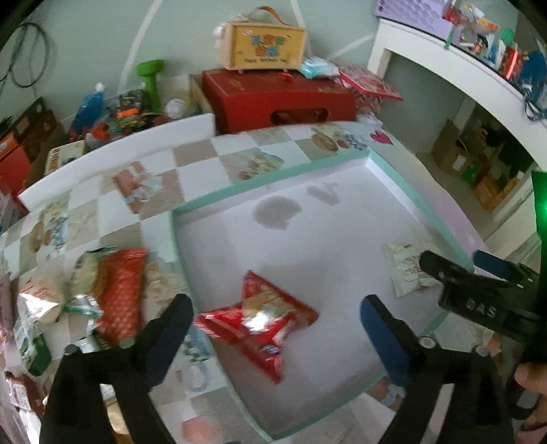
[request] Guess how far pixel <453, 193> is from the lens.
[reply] 112.1 cm.
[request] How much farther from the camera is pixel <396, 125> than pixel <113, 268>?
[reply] 80.9 cm.
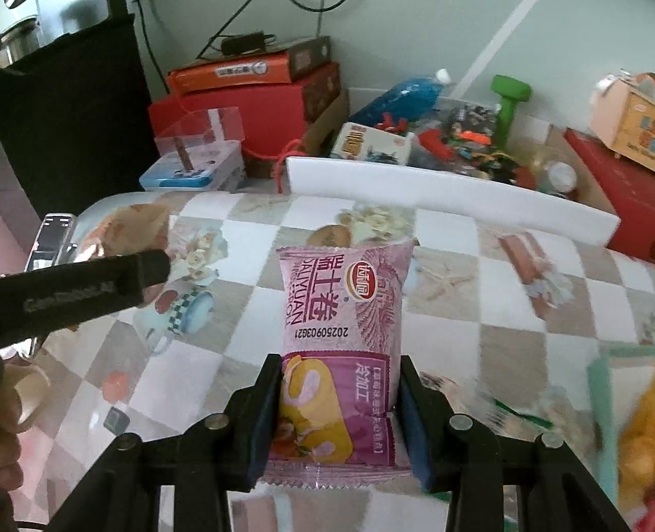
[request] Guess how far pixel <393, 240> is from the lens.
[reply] 27.4 cm.
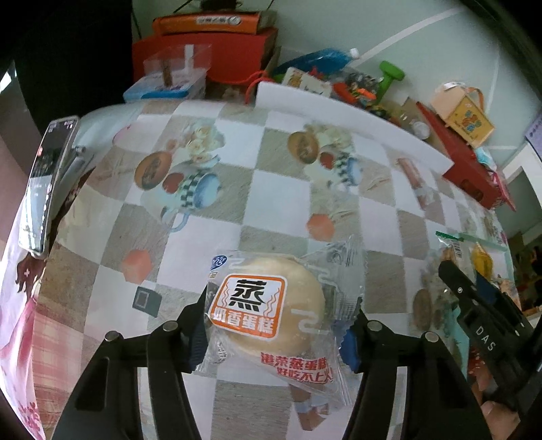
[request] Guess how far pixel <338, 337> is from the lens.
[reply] 8.2 cm.
